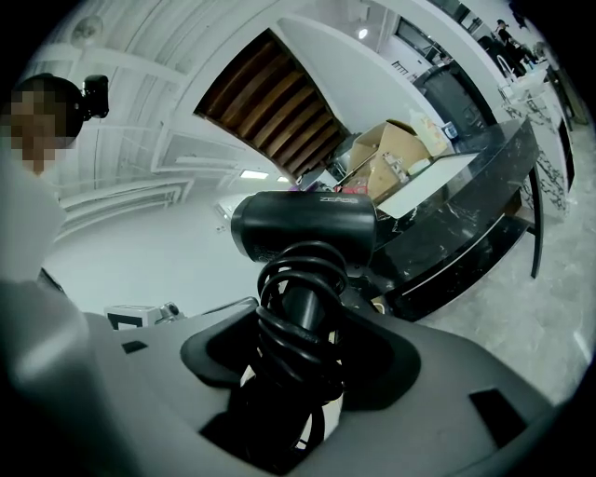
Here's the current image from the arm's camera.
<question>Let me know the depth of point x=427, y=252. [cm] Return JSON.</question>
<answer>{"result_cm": 29.6}</answer>
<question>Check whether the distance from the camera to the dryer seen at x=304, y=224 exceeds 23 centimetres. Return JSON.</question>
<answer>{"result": false}</answer>
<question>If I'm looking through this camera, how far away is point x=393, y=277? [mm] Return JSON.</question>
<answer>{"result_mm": 350}</answer>
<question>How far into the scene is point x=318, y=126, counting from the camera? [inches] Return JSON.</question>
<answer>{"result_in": 73.1}</answer>
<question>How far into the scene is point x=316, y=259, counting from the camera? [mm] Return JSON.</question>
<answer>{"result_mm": 98}</answer>
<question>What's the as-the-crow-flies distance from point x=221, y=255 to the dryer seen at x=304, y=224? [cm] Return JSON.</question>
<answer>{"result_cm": 226.6}</answer>
